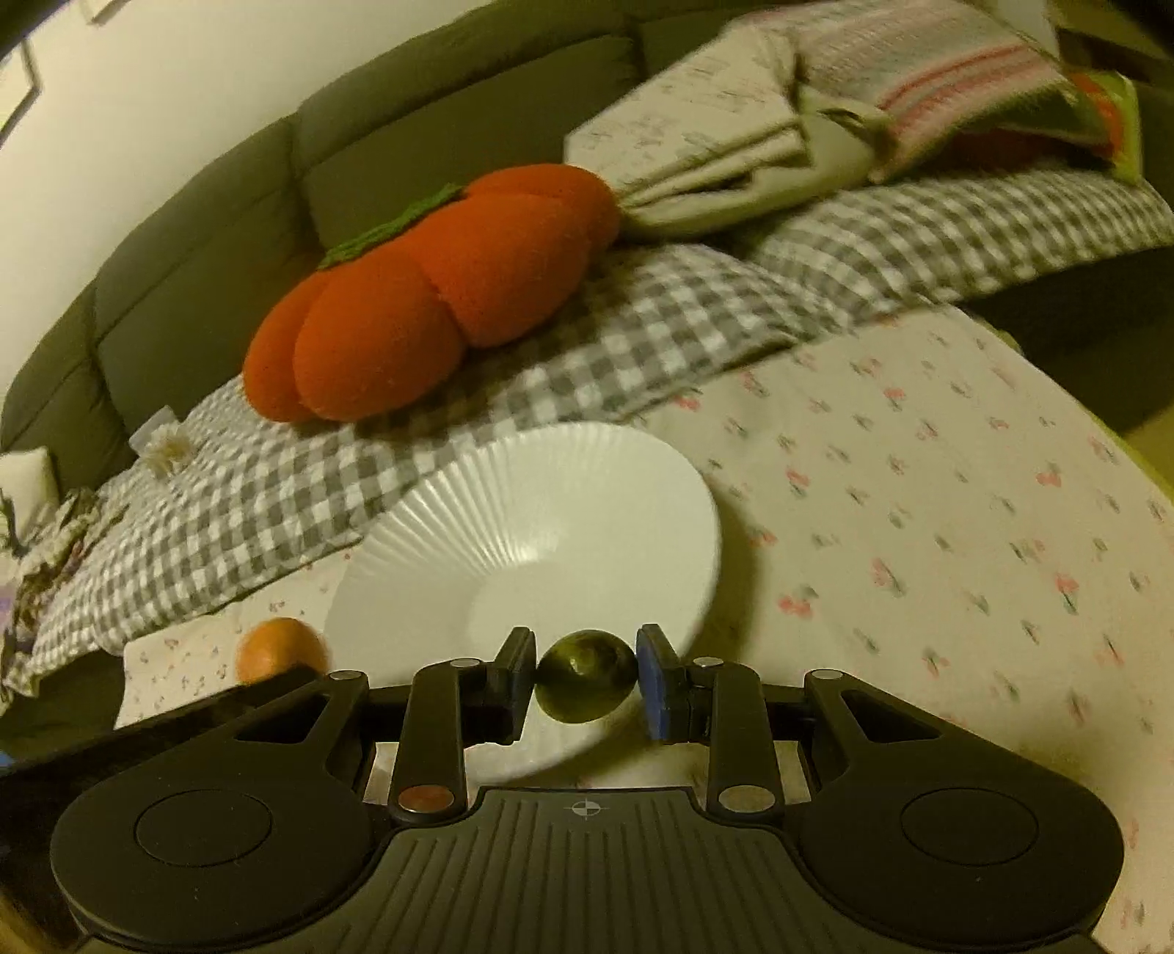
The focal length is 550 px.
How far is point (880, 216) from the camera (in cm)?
36.1
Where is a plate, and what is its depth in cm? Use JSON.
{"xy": [556, 531], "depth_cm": 29.9}
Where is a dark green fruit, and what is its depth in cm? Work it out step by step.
Pixel: (585, 677)
Opposite edges: (547, 714), (621, 640)
Apparent size = sqrt((621 - 547)^2 + (714 - 640)^2) = 105 px
Physical size ≈ 2.6 cm
Distance from the camera = focal length * physical size / apparent size = 550 * 2.6 / 105 = 13.6 cm
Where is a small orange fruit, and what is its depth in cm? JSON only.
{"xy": [279, 643], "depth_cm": 17.5}
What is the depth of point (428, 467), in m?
0.364
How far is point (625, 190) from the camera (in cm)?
47.9
